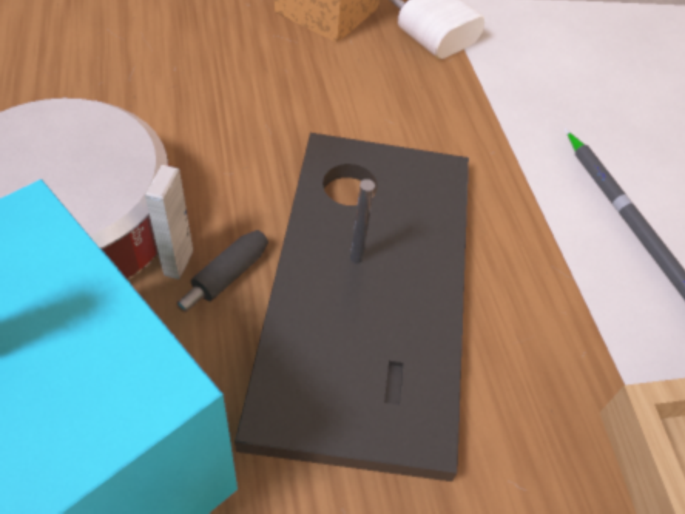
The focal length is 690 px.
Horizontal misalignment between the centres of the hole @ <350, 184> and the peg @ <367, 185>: 41mm
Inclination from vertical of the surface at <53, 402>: 90°
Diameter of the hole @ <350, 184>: 25mm
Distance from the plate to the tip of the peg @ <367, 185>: 47mm
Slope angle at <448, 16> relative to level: 1°
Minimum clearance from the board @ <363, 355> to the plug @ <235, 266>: 7mm
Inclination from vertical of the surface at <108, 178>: 90°
